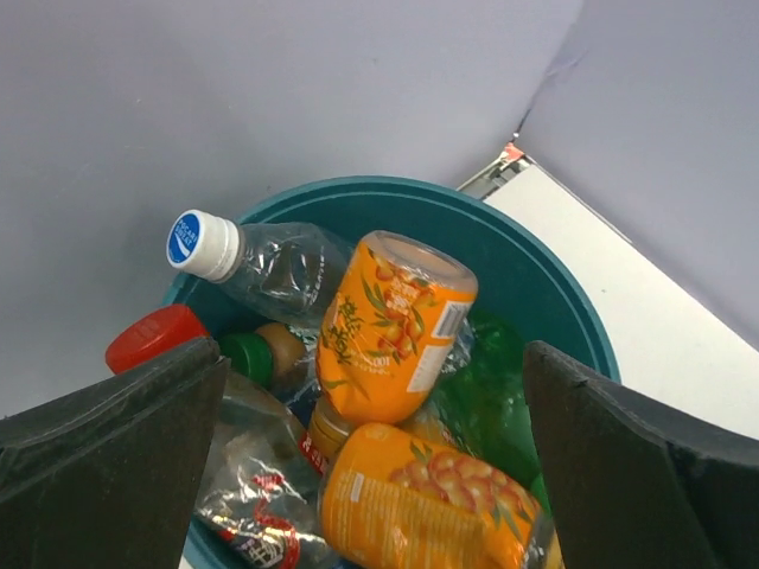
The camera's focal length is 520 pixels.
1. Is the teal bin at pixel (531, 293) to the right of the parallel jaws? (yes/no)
Yes.
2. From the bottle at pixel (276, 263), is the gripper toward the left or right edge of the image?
Right.
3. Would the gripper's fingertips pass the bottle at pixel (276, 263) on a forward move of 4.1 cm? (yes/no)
No.
